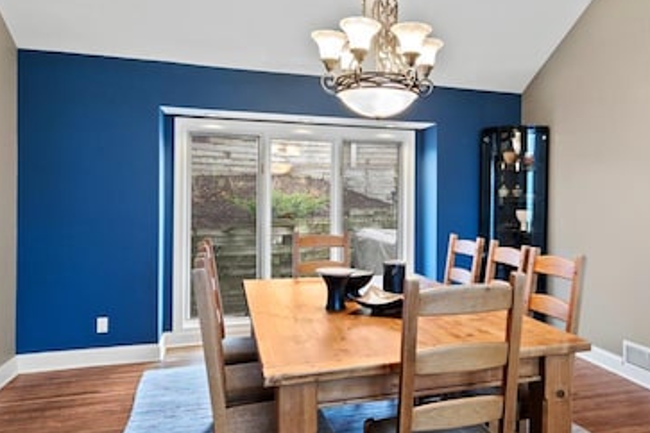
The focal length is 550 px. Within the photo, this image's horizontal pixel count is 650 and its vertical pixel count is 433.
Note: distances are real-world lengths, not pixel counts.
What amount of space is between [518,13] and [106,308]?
3.85 m

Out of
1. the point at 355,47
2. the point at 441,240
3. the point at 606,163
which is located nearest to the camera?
the point at 355,47

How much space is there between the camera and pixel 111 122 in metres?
4.44

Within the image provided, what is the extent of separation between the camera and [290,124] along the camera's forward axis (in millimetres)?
5081

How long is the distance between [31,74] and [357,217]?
2.77 meters

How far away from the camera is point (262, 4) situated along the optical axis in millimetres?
4004

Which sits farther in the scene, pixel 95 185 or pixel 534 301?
pixel 95 185

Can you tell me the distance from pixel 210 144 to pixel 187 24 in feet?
3.87

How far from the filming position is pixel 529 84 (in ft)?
16.0

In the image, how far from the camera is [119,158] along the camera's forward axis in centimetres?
446

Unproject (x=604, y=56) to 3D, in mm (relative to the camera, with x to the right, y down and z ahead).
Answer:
(2104, -1210, 3845)

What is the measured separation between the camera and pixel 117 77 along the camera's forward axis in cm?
443

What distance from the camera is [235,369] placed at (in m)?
2.64

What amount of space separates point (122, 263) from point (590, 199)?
3.62 metres

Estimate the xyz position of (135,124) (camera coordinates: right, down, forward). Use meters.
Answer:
(-1.39, -0.70, 4.46)

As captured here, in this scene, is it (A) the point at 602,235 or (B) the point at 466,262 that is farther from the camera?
(B) the point at 466,262

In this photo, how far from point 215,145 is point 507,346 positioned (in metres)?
3.83

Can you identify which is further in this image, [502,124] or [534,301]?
[502,124]

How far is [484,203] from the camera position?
4.92 metres

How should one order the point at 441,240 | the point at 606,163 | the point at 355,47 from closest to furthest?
1. the point at 355,47
2. the point at 606,163
3. the point at 441,240

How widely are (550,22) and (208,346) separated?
3751 mm

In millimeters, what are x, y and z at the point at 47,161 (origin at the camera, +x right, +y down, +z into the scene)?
(-1944, -402, 4377)

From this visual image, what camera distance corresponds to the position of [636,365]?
3583mm
